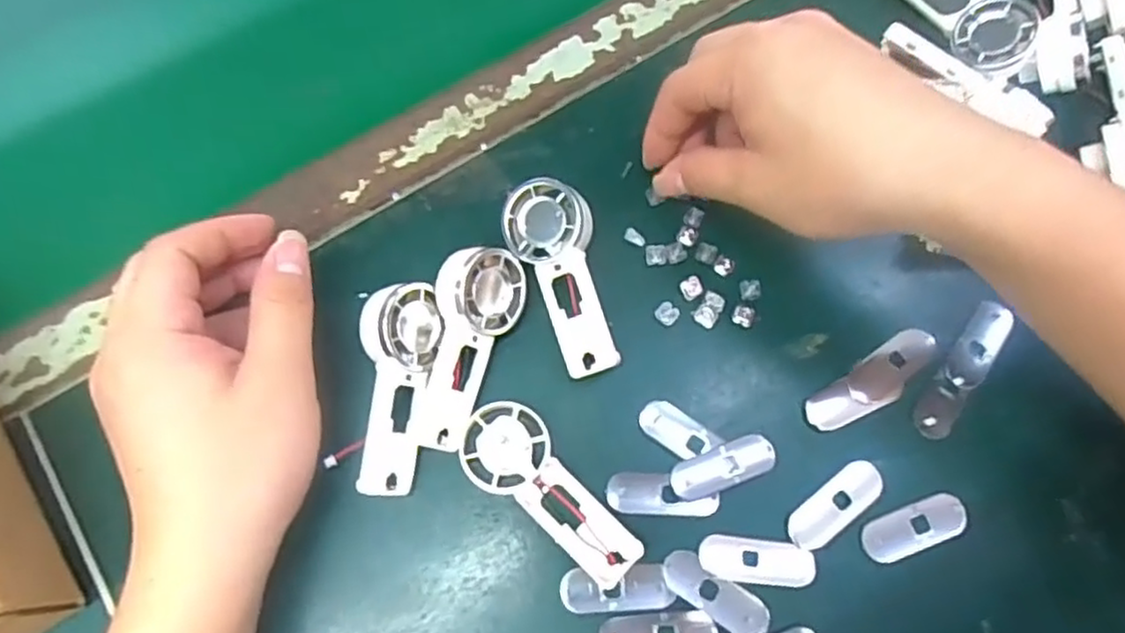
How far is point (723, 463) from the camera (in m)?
0.322
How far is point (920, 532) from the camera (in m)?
0.316
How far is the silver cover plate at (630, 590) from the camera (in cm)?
30.6
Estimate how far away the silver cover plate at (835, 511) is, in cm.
31.9
